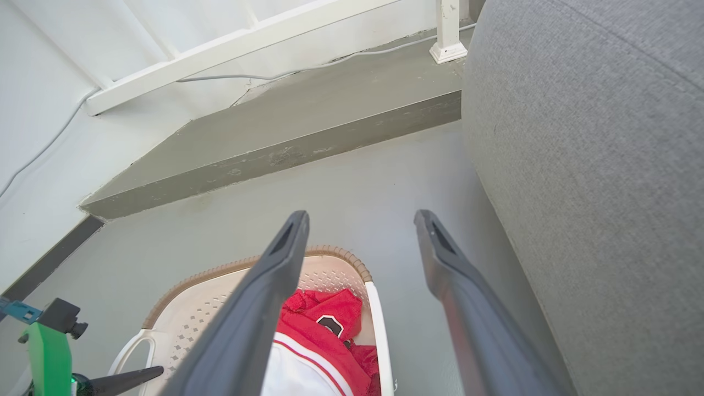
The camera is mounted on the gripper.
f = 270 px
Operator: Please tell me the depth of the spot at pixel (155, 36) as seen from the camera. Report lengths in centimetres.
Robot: approx. 52.3cm
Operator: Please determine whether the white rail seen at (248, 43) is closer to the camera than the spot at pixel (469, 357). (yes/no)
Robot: no
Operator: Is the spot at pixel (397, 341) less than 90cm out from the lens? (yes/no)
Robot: yes
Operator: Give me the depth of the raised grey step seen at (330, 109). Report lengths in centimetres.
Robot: approx. 60.6cm
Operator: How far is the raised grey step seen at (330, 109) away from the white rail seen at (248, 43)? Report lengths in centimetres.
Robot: approx. 20.9cm
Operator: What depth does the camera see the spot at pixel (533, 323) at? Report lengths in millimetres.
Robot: approx. 321mm
